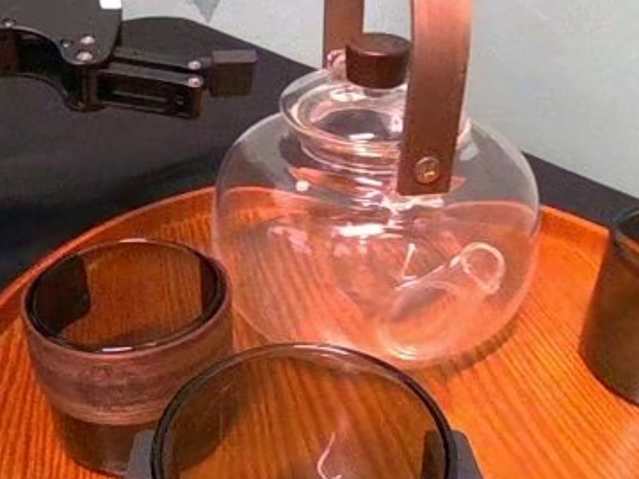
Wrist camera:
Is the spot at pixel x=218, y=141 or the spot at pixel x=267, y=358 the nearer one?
The spot at pixel x=267, y=358.
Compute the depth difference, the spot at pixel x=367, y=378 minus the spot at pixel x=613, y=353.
-9 cm.
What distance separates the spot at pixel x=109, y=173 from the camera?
45 cm.
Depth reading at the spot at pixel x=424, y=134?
24 cm.
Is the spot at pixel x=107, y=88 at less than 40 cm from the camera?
Yep.
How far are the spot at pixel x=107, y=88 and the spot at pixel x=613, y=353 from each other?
23 cm.
